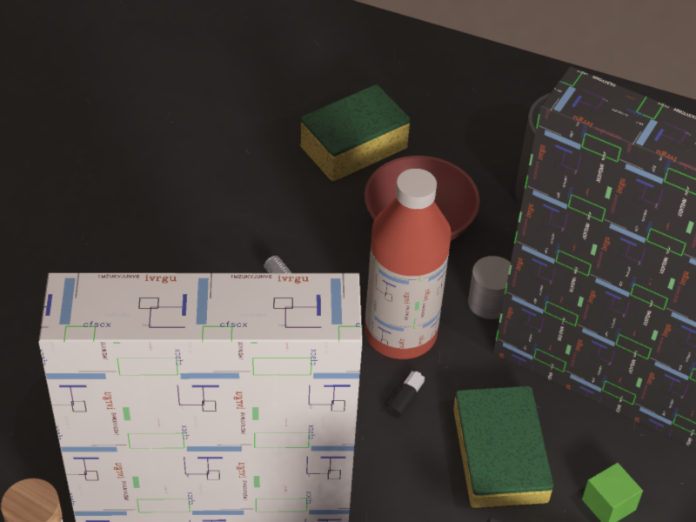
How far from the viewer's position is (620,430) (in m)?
1.178

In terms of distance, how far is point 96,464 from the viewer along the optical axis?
96.8 centimetres

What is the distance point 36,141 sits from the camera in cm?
136.5

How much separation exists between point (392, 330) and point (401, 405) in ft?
0.207

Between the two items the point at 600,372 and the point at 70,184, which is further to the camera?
the point at 70,184

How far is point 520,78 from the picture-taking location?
56.97 inches

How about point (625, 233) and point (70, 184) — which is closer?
point (625, 233)

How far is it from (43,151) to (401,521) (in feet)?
1.662

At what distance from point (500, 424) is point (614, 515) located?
0.112 metres

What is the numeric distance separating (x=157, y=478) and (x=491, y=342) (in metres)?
0.361

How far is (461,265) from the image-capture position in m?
1.285

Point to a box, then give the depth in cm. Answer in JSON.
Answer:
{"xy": [204, 394], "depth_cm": 91.1}

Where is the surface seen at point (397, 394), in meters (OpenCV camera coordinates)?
(0.040, 0.109, 1.179)

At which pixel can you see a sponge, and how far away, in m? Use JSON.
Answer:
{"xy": [502, 447], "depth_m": 1.133}

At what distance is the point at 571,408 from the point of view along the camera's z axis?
1190mm

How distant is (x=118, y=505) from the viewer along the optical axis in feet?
3.314

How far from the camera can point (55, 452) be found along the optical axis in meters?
1.144

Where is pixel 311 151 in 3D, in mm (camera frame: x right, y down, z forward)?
(-34, -102, 1354)

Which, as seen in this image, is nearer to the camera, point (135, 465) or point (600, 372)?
point (135, 465)
